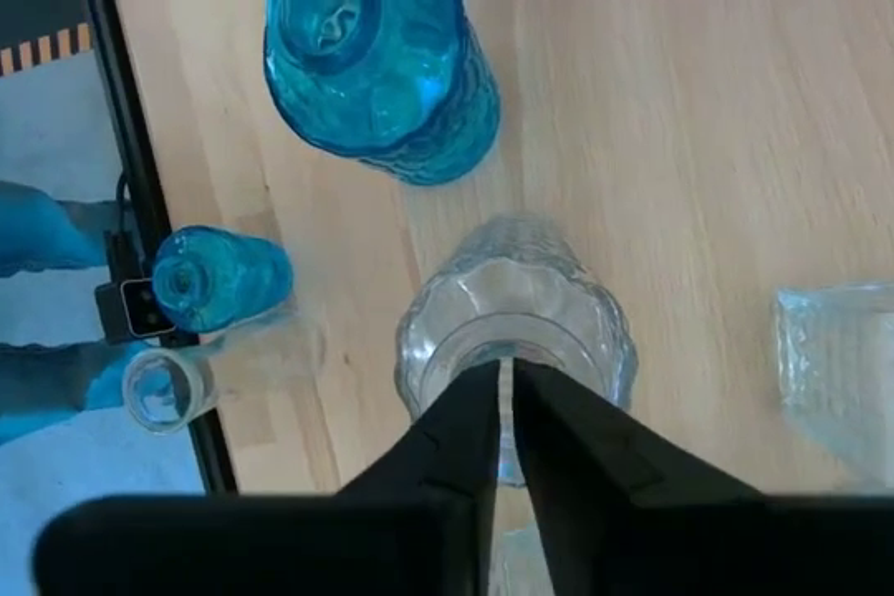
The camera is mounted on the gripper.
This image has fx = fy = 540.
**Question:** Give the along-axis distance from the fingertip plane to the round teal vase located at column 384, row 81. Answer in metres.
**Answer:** 0.059 m.

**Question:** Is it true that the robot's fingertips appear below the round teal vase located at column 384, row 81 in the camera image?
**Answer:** Yes.

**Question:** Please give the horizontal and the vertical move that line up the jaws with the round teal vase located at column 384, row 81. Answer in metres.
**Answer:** Left 0.027 m, up 0.059 m.

